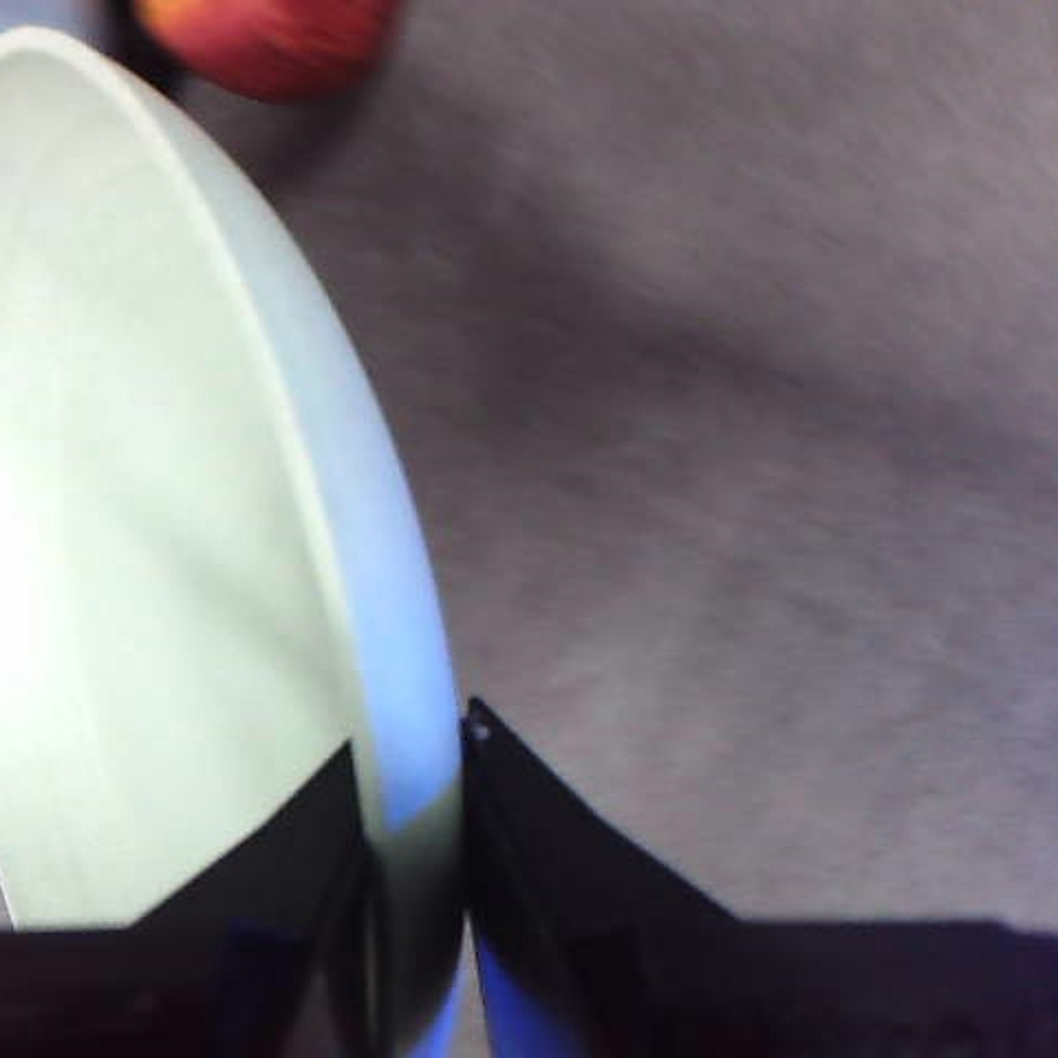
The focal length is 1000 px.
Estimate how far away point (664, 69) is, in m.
0.27
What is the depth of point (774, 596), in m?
0.26
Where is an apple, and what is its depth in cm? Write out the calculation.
Pixel: (267, 49)
Edge pixels: (168, 50), (382, 50)
Apparent size = 382 - 168 = 214 px
Physical size ≈ 6.1 cm
Depth = focal length × physical size / apparent size = 1000 × 6.1 / 214 = 28.5 cm
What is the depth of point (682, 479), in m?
0.28
